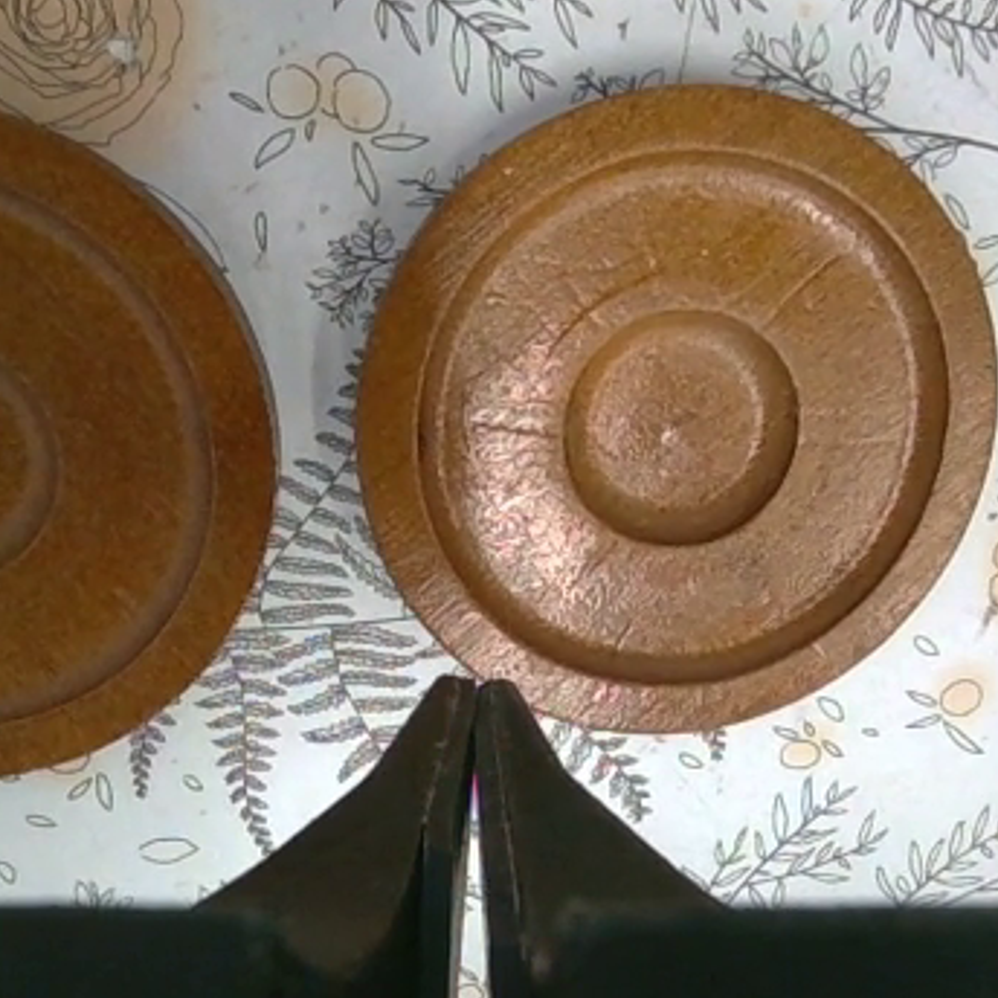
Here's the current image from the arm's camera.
I'm about to grab the ringed wooden coaster at (680, 390). How wide is it, in millimetres? Format: JSON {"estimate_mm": 107}
The ringed wooden coaster at (680, 390) is how far from the camera, in millimetres? Format: JSON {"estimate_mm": 191}
